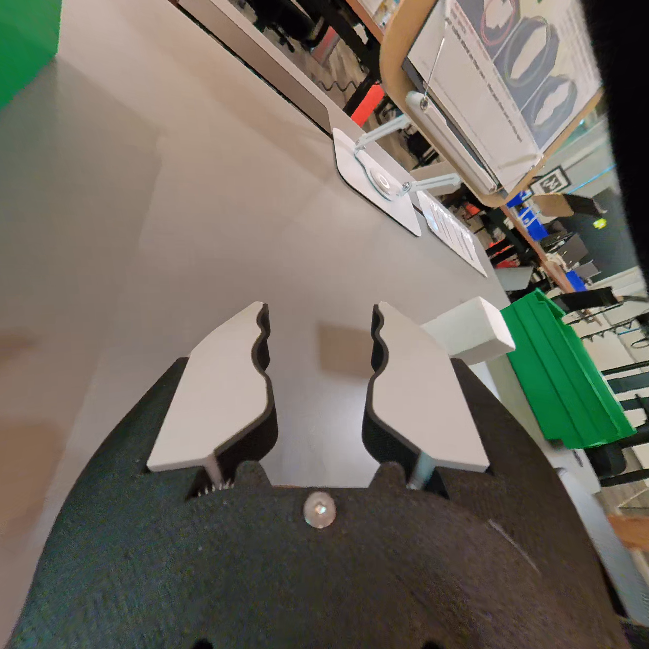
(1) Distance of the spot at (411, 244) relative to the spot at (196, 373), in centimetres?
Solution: The distance is about 49.5 centimetres.
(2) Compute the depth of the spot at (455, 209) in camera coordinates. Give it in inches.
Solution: Maybe 177.2 inches.
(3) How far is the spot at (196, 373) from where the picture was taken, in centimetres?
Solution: Maybe 8.5 centimetres.
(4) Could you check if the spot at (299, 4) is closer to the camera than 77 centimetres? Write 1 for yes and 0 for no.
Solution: 0
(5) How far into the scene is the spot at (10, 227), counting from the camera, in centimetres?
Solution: Approximately 14.0 centimetres.
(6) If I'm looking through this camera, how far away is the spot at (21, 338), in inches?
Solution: Somewhere near 4.9 inches.
